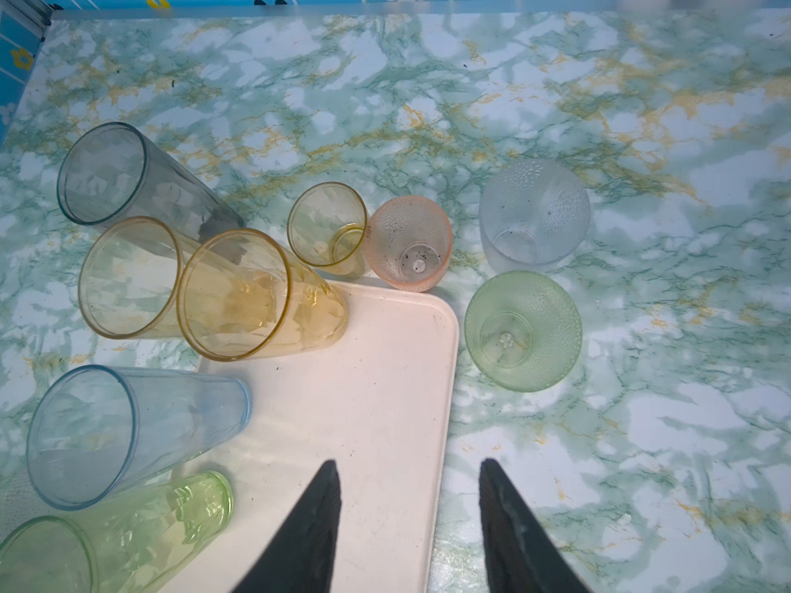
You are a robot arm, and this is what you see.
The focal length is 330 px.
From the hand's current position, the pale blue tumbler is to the left.
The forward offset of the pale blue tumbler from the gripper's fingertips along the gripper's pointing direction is 93 mm.
